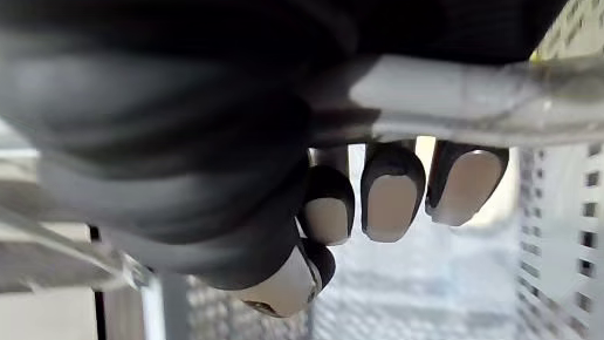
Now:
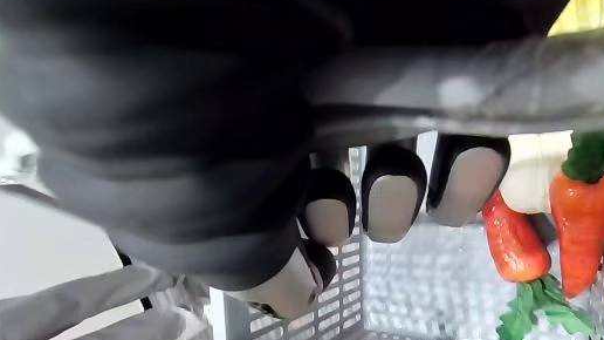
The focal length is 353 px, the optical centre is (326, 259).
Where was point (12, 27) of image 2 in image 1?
on the gripper
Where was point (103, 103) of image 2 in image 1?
on the gripper
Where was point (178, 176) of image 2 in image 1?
on the gripper
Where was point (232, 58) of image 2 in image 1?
on the gripper
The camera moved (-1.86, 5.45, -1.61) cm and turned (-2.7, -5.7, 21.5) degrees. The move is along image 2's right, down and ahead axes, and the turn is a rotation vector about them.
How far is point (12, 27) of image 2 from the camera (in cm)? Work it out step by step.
Match in image 1: it moves with the camera, so can't triangulate
Depth ≈ 3.6 cm
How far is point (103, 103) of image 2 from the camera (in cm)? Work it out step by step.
Match in image 1: it moves with the camera, so can't triangulate
Depth ≈ 4.2 cm
